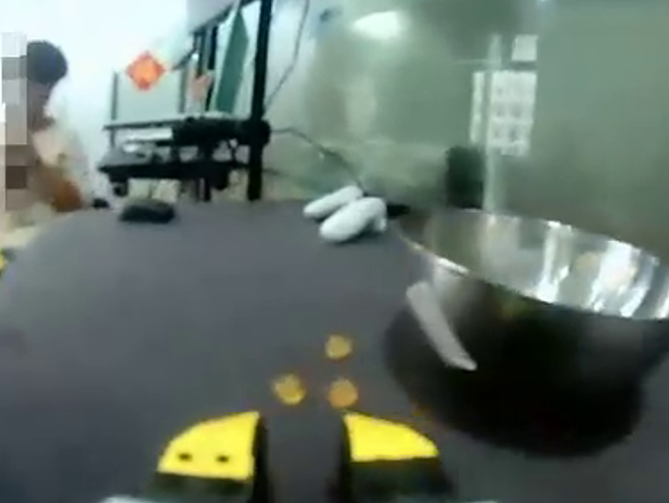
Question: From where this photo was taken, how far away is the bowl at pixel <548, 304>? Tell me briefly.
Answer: Roughly 11.9 cm from the viewpoint.

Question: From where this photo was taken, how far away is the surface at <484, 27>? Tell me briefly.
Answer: Roughly 56.3 cm from the viewpoint.

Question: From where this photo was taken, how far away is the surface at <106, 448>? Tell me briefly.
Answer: Roughly 13.3 cm from the viewpoint.

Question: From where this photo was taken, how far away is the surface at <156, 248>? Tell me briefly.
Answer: Roughly 40.6 cm from the viewpoint.

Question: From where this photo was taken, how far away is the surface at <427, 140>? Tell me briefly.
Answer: Roughly 74.9 cm from the viewpoint.

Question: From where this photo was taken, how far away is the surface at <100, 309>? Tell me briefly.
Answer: Roughly 25.3 cm from the viewpoint.

